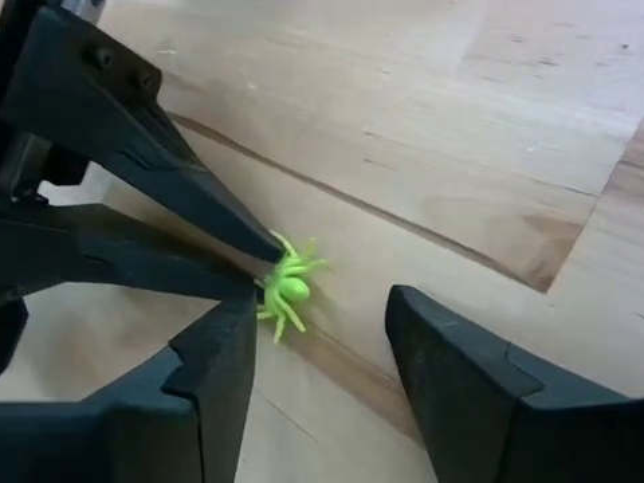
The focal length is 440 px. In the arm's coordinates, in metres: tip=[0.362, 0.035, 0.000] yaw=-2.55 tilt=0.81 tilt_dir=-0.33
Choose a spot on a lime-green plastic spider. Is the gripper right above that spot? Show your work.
Lime-green plastic spider: pixel (290, 287)
Spot straight below the gripper: (351, 317)
Gap right in the picture ~ -0.016 m
Gap up in the picture ~ 0.008 m
Picture right, in the arm's axes = (cos(yaw), sin(yaw)) = (cos(-2.55), sin(-2.55)) = (-0.830, -0.558)
Picture up, in the arm's axes = (-sin(yaw), cos(yaw)) = (0.558, -0.830)
Move = gap right * picture right + gap up * picture up = -0.016 * (-0.830, -0.558) + 0.008 * (0.558, -0.830) = (0.018, 0.002) m
Target = tip + move = (0.362, 0.035) + (0.018, 0.002) = (0.380, 0.037) m
Length of the move = sqrt(0.018**2 + 0.002**2) = 0.018 m
Lined up (within 0.02 m)? 0.018 < 0.02, so yes
